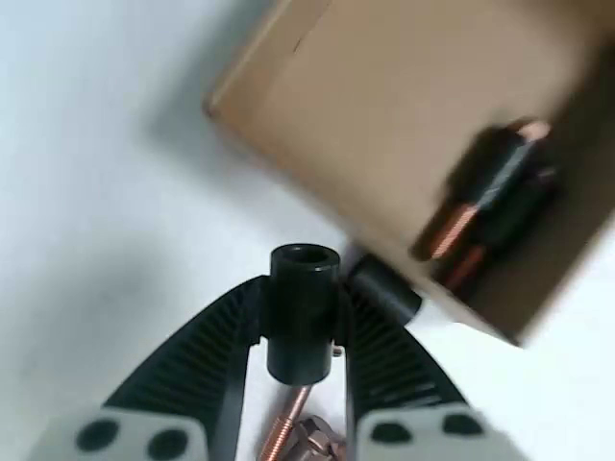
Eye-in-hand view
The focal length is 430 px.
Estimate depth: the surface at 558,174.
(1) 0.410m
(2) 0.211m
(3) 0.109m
2
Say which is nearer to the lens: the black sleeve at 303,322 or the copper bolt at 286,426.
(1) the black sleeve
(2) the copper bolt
1
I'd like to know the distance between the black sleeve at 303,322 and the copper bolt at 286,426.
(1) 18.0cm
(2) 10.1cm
2
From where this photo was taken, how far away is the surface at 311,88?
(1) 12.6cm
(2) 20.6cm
2
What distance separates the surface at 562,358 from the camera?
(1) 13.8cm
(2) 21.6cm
2
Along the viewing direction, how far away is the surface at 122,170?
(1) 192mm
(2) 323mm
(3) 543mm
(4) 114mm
1
